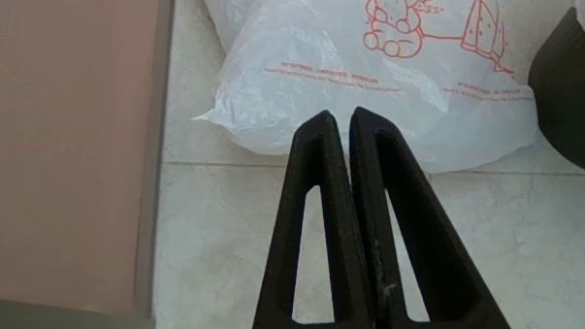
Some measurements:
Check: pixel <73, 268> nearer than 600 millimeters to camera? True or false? True.
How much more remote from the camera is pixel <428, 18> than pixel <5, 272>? 329 millimeters.
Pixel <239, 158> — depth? 709 millimeters.
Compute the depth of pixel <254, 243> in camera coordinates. 684 millimeters.
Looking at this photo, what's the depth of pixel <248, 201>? 695 millimeters.
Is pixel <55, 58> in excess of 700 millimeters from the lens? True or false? False.
